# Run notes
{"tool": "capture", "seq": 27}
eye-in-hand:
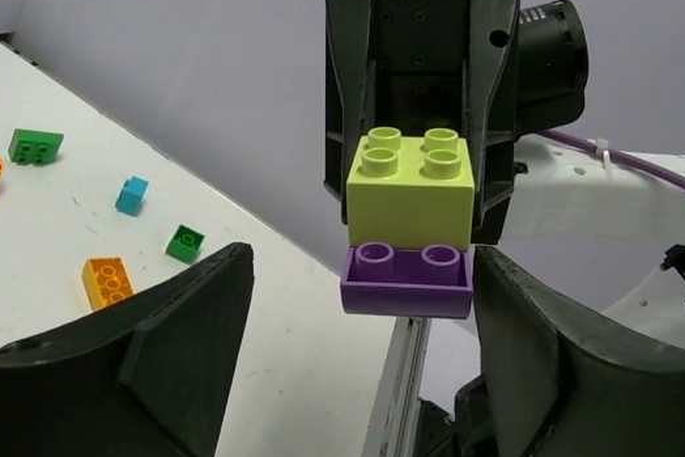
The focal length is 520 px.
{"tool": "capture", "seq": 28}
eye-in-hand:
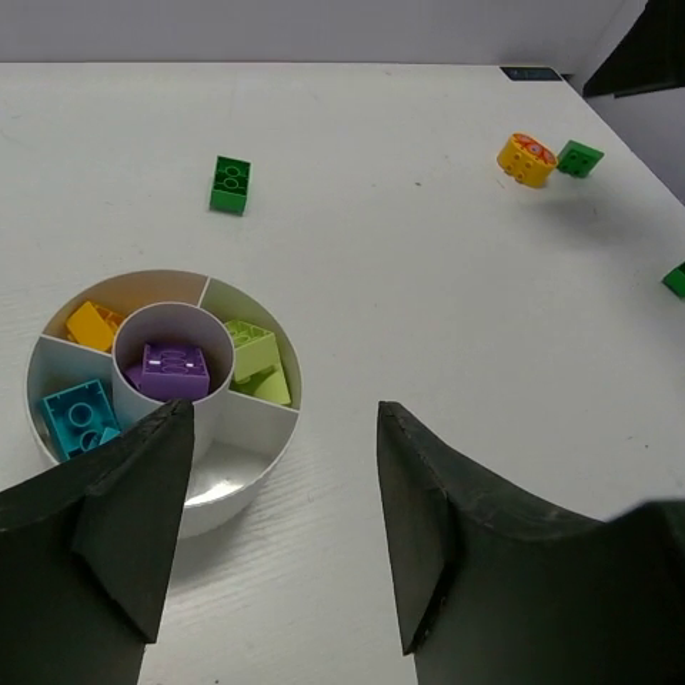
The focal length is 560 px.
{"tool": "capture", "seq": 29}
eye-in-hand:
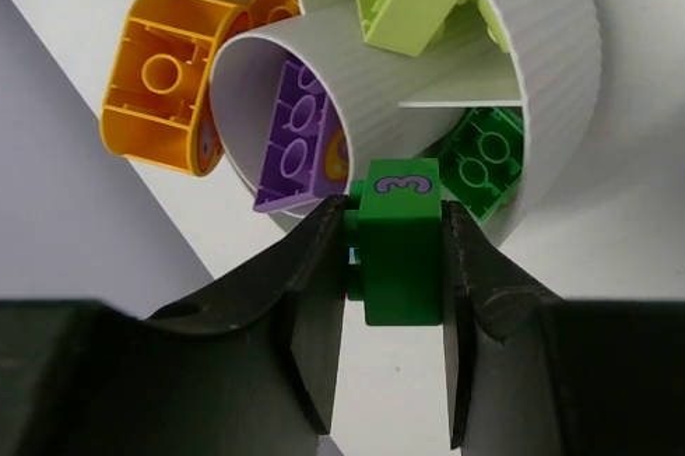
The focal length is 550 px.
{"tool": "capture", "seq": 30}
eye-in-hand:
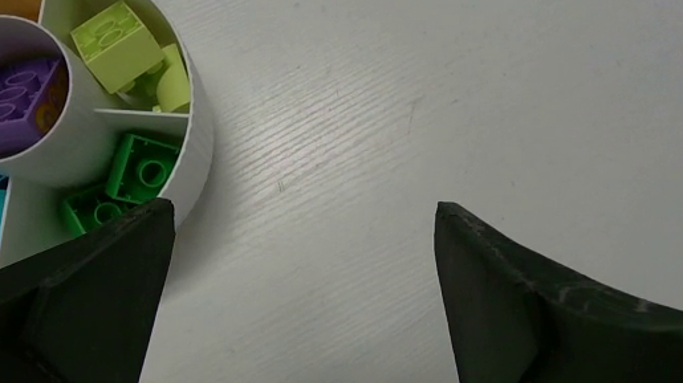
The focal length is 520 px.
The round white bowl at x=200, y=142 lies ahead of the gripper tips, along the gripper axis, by 3.4 inches.
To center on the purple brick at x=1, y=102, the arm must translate left.
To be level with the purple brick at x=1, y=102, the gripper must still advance 2.6 inches.
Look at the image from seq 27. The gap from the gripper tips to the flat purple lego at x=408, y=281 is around 1.0 inches.
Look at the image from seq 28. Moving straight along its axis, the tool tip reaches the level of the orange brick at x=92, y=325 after 5.0 inches.
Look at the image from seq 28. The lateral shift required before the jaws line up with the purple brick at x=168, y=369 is 2.4 inches to the left.
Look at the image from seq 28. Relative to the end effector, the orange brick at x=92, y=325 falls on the left.
